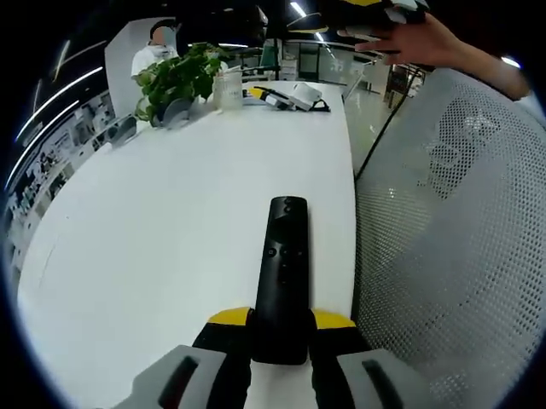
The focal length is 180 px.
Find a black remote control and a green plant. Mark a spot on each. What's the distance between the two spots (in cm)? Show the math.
Black remote control: at (279, 317), depth ~ 9.8 cm
Green plant: at (184, 78), depth ~ 38.7 cm
Difference in the image plane ~ 60.6 cm
Depth difference = 38.7 - 9.8 = 28.9 cm
Total distance = sqrt(difference in the image plane**2 + depth difference**2) = sqrt(60.6**2 + 28.9**2) = 67.1 cm
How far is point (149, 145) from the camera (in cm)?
35.1
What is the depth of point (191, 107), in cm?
44.4
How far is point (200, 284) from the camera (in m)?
0.133
